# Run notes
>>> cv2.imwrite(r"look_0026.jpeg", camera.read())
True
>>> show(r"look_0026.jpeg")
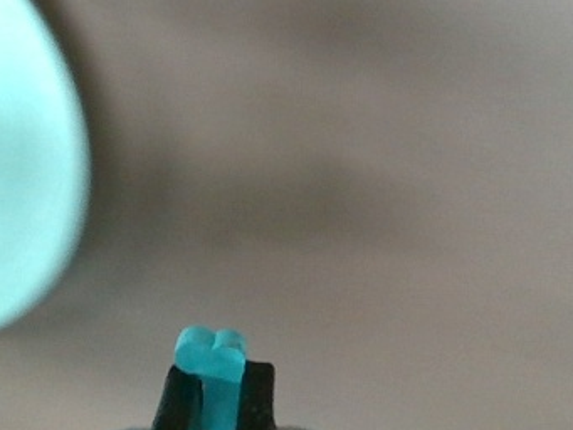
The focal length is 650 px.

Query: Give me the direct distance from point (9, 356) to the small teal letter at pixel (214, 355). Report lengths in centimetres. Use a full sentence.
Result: The distance separating point (9, 356) and the small teal letter at pixel (214, 355) is roughly 19.7 cm.
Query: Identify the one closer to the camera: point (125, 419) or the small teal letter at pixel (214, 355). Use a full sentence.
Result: Between point (125, 419) and the small teal letter at pixel (214, 355), the lens is nearest to the small teal letter at pixel (214, 355).
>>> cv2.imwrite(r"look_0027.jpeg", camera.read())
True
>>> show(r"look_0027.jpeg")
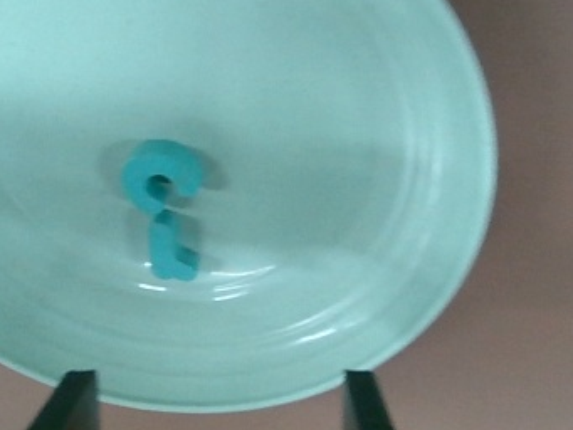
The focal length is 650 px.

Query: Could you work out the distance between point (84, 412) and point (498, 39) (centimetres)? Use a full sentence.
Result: Point (84, 412) and point (498, 39) are 14.6 cm apart.
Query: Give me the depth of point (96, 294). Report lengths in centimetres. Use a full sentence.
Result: The estimated depth of point (96, 294) from the camera is 24.4 cm.
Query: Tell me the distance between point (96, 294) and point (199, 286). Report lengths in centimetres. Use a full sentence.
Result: The distance separating point (96, 294) and point (199, 286) is roughly 3.9 cm.
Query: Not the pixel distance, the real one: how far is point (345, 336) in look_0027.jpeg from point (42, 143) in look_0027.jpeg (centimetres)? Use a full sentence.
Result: A string stretched from point (345, 336) in look_0027.jpeg to point (42, 143) in look_0027.jpeg would measure 12.2 cm.
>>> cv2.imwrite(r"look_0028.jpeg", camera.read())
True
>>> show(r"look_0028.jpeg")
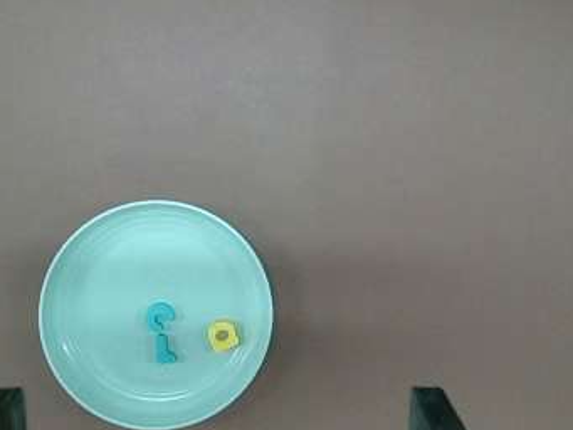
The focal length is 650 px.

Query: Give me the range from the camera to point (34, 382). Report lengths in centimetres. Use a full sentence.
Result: The camera depth at point (34, 382) is 58.2 cm.
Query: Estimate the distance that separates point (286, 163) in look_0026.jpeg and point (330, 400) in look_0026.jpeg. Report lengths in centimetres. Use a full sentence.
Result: The straight-line distance between point (286, 163) in look_0026.jpeg and point (330, 400) in look_0026.jpeg is 11.9 cm.
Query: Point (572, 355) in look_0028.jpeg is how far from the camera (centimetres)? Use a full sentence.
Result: In camera coordinates, point (572, 355) in look_0028.jpeg has a depth of 62.4 cm.
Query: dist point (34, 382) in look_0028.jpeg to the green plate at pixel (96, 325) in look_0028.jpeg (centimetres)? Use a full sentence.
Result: The direct distance between point (34, 382) in look_0028.jpeg and the green plate at pixel (96, 325) in look_0028.jpeg works out to 7.6 cm.
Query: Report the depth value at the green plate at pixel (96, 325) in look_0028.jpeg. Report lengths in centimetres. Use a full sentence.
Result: The green plate at pixel (96, 325) in look_0028.jpeg sits 57.7 cm from the camera.
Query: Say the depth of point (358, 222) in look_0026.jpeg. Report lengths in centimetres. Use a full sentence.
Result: Point (358, 222) in look_0026.jpeg sits 25.7 cm from the camera.
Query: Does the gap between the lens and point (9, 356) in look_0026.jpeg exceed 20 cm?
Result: Yep
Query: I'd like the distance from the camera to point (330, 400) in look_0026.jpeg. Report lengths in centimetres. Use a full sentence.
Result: From where the picture was taken, point (330, 400) in look_0026.jpeg is about 30.4 cm away.
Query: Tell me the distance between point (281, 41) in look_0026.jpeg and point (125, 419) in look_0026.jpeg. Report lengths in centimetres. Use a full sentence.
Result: The distance of point (281, 41) in look_0026.jpeg from point (125, 419) in look_0026.jpeg is about 20.2 cm.
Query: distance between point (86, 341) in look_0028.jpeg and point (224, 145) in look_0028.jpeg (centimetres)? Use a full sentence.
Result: Between point (86, 341) in look_0028.jpeg and point (224, 145) in look_0028.jpeg, the distance is 21.1 cm.
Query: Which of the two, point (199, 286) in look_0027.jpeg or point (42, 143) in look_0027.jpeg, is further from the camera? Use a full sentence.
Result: Of point (199, 286) in look_0027.jpeg and point (42, 143) in look_0027.jpeg, the one with the larger depth is point (199, 286) in look_0027.jpeg.
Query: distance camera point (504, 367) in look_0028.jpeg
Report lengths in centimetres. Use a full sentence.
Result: Measured from the camera, point (504, 367) in look_0028.jpeg is 61.9 cm away.
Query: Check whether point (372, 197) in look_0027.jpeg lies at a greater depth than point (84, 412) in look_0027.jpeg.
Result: Yep
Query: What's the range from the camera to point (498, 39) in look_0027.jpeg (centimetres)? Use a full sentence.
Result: Point (498, 39) in look_0027.jpeg sits 18.3 cm from the camera.
